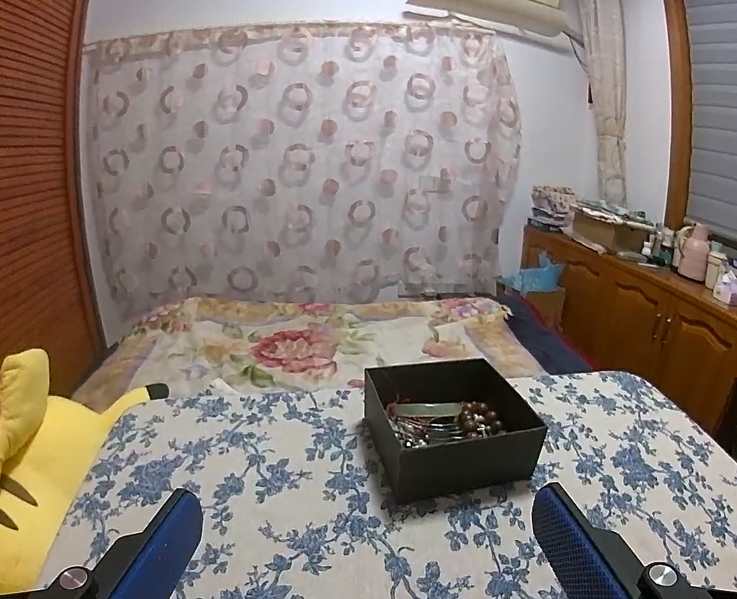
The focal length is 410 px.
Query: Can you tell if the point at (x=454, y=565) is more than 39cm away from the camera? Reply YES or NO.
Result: NO
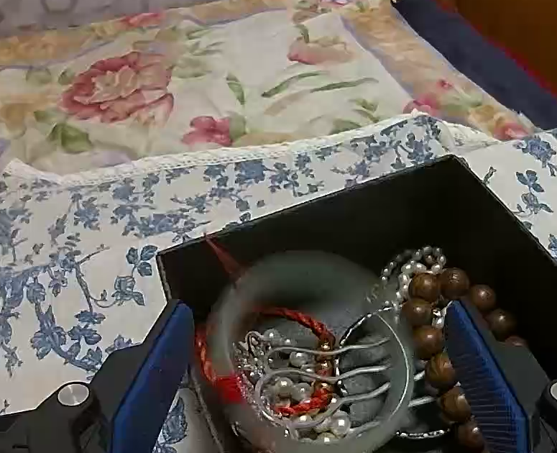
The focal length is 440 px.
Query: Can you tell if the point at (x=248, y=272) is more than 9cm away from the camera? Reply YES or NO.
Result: YES
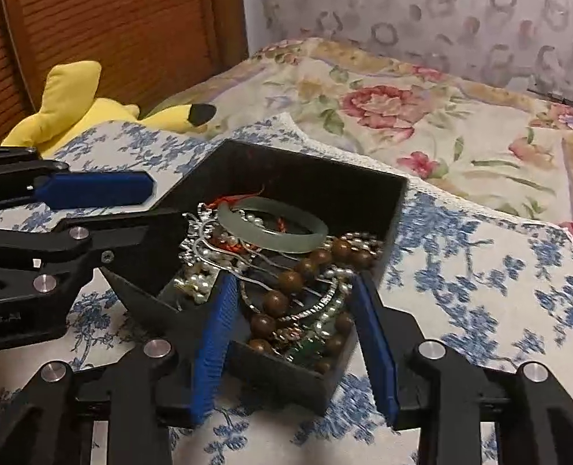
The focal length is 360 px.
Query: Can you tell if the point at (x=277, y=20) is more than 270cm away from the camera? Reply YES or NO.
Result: NO
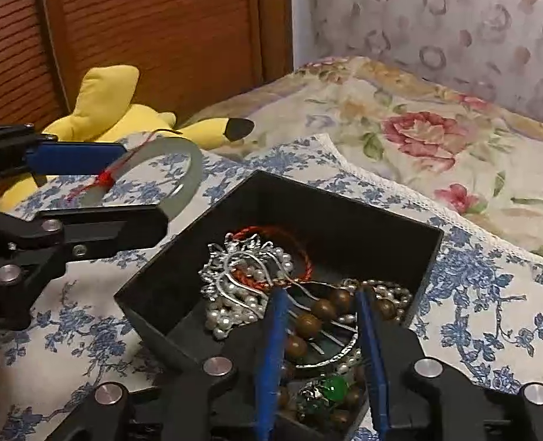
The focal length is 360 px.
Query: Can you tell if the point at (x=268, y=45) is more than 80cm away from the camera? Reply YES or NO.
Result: YES
